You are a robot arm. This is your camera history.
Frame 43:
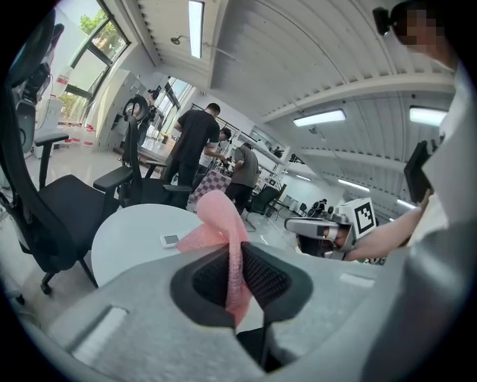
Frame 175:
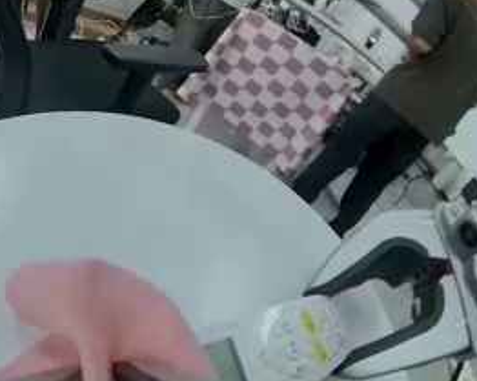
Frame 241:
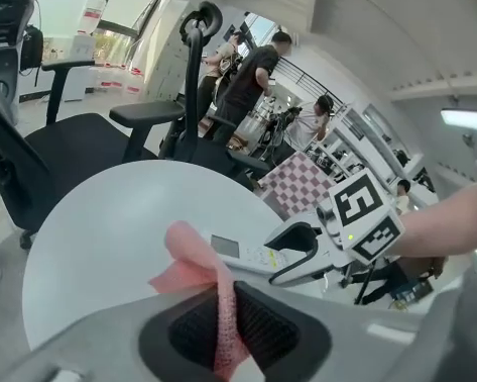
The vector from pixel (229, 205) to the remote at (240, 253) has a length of 0.14 m.
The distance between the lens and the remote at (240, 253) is 0.21 m.
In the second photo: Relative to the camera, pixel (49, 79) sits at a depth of 0.61 m.
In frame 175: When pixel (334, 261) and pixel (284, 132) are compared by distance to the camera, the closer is pixel (334, 261).
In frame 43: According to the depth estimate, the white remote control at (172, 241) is 0.34 m from the camera.
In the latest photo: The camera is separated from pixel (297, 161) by 1.51 m.
